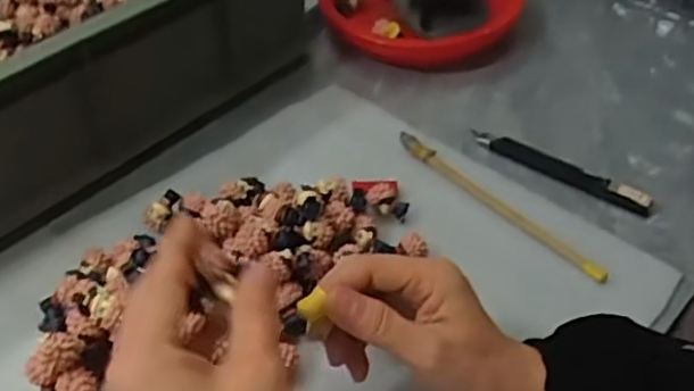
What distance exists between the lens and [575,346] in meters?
0.389

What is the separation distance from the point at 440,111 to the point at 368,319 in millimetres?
292

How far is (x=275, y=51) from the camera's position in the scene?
60.2cm

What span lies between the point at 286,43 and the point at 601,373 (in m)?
0.373

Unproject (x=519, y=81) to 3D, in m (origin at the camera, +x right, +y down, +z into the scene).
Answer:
(0.144, -0.096, 0.598)

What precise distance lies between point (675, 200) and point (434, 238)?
0.178 metres

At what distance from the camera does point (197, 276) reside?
0.977 feet

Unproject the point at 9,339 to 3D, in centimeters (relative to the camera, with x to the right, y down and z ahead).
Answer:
(-20.4, 8.7, 43.1)

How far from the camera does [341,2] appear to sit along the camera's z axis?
676mm

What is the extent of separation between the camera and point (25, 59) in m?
0.431

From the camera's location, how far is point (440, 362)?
32.9 cm

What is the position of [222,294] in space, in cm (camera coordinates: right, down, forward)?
(-5.2, 4.2, 29.8)

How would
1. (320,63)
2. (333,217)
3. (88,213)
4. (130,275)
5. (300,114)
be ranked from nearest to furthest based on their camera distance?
1. (130,275)
2. (333,217)
3. (88,213)
4. (300,114)
5. (320,63)

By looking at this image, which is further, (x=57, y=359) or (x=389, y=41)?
(x=389, y=41)

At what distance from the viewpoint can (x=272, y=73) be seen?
61.1 cm

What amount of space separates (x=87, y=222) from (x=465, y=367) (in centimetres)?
30.7

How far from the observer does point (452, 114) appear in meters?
0.582

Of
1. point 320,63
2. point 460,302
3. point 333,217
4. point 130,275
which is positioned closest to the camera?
point 460,302

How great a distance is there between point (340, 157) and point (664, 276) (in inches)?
9.39

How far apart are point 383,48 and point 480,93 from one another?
0.303 feet

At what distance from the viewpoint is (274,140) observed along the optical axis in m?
0.554

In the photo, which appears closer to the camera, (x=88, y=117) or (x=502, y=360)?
(x=502, y=360)

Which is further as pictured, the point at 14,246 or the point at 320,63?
the point at 320,63
